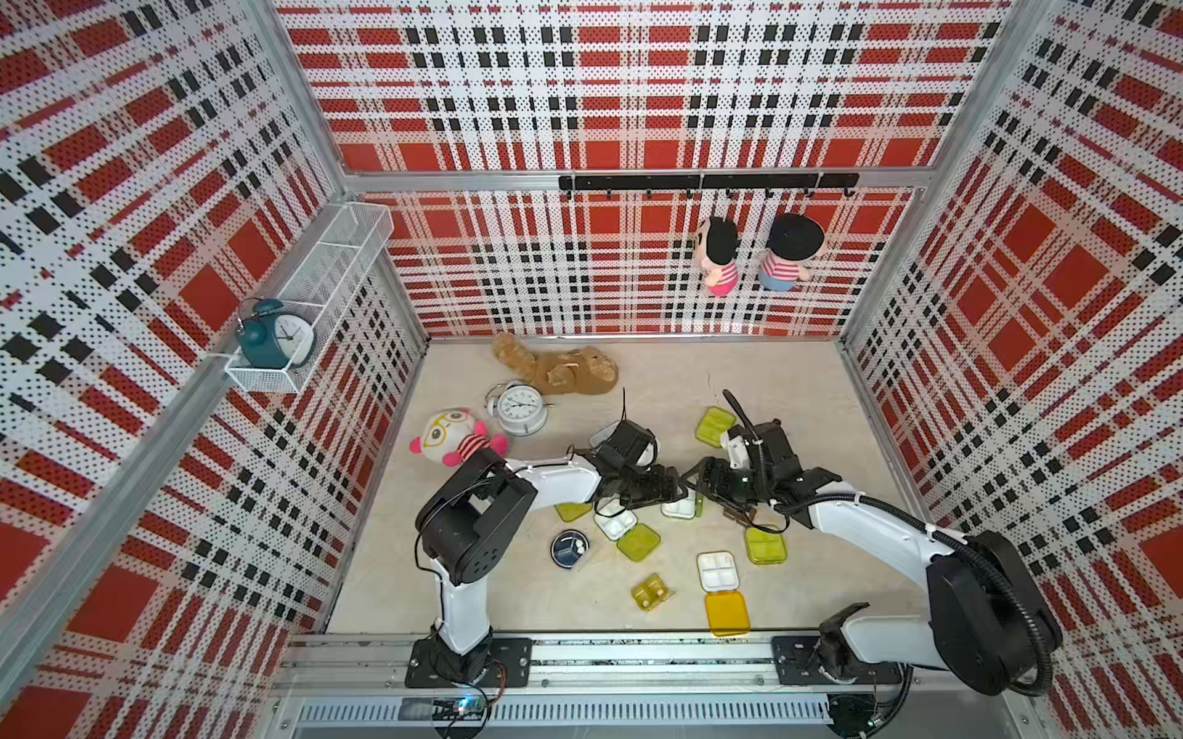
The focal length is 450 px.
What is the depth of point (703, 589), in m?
0.820
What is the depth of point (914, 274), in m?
1.013
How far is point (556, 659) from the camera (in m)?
0.763
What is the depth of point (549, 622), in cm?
79.8
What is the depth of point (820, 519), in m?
0.601
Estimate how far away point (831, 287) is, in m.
1.158
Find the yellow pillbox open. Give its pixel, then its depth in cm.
(720, 579), 83.5 cm
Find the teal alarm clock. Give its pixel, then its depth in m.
(290, 339), 0.660 m
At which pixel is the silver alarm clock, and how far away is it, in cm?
(519, 408), 104.7 cm
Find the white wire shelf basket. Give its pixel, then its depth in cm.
(322, 288), 81.0 cm
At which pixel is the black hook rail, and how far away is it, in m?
(808, 181), 0.899 m
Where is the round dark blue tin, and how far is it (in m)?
(570, 549), 0.868 m
